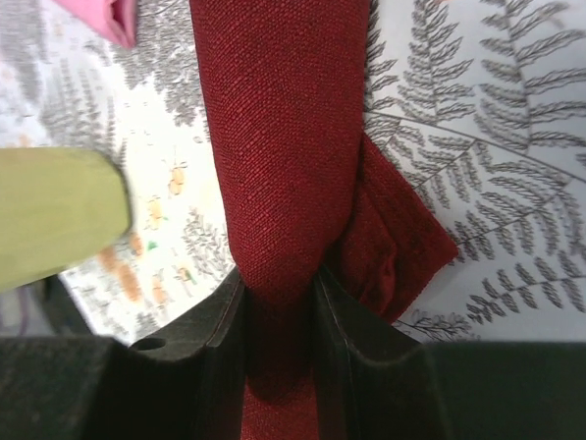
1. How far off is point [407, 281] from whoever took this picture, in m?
0.12
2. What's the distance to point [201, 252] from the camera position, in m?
0.21
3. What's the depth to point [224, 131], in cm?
11
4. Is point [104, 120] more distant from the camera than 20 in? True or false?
False.
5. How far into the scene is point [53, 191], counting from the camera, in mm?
210
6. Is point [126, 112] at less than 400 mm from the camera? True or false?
True.
